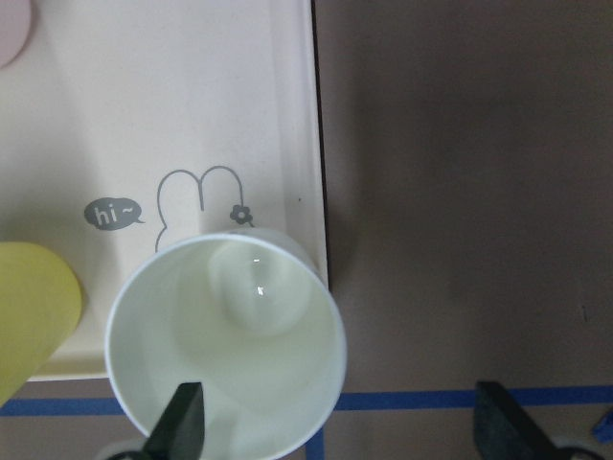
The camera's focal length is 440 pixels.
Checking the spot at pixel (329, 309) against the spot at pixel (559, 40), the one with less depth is the spot at pixel (329, 309).
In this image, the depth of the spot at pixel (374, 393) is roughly 23.3 cm.
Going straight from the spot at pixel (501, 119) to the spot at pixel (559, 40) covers 4.3 cm.
